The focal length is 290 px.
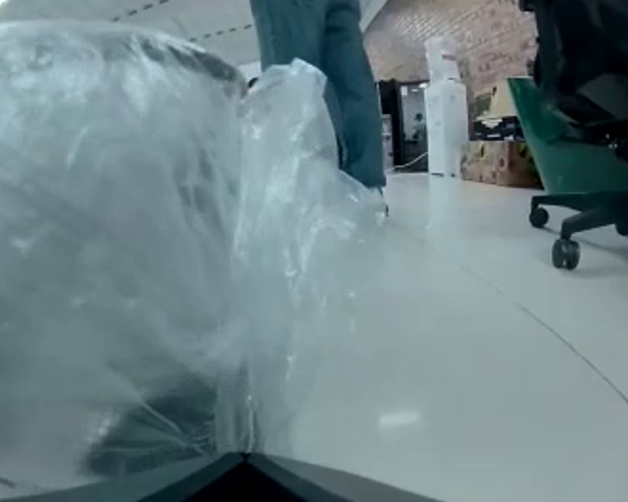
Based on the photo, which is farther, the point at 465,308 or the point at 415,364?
the point at 465,308

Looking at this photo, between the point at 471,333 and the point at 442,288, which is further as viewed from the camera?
the point at 442,288

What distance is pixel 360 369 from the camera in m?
0.323

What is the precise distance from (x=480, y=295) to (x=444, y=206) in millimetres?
913

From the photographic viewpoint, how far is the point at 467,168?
2327mm

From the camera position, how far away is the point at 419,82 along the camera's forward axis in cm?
314.6

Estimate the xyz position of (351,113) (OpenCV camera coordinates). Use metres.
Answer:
(0.137, -0.478, 1.013)

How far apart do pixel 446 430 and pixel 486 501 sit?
0.075 m

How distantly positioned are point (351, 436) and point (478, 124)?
8.232 ft

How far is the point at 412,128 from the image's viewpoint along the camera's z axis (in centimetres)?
334.0

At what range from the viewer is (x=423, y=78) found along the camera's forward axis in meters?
3.387

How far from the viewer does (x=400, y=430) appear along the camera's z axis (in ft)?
0.767

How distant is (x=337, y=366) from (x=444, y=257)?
44.6 cm

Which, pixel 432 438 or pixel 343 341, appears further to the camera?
pixel 343 341

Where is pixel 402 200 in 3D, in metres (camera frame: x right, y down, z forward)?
(0.452, -0.263, 1.522)

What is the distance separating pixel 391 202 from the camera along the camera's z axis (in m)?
1.495

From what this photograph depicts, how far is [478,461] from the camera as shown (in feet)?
0.633
